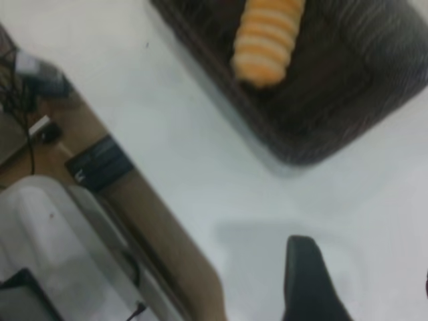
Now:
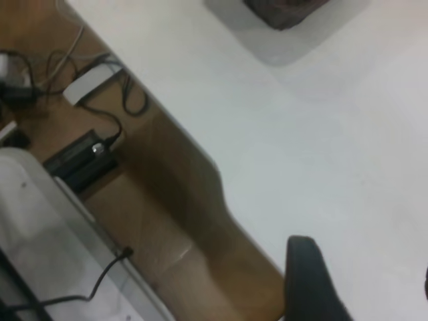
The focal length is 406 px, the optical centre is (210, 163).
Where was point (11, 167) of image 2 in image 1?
[41, 197]
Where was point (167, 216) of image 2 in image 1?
hidden
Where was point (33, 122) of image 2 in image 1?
[65, 113]
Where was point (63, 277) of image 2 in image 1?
[86, 305]
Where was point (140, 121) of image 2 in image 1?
hidden
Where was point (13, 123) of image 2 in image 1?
[46, 117]
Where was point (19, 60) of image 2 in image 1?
hidden
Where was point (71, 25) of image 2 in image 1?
hidden
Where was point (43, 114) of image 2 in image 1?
[74, 105]
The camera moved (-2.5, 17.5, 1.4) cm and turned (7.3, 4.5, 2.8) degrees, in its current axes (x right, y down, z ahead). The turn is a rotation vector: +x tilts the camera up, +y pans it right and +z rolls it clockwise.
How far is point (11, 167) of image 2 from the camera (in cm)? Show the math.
Match in image 1: (41, 197)
Lens distortion: small
With the camera's turn undone = (41, 197) rotated by (-7.3, -4.5, -2.8) degrees = (1, 262)
Parallax in y = 262 - 167 = 95 px
Pixels from centre = 262 - 163 = 99 px
Depth = (focal length * move down - pixels from centre * move ahead) / parallax = (406 * 17.5 - 99 * 1.4) / 95 = (7105 - 138.6) / 95 = 6966.4 / 95 = 73.3 cm
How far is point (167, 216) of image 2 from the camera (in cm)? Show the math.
Match in image 1: hidden, so can't triangulate
Depth by eye: about 130.8 cm
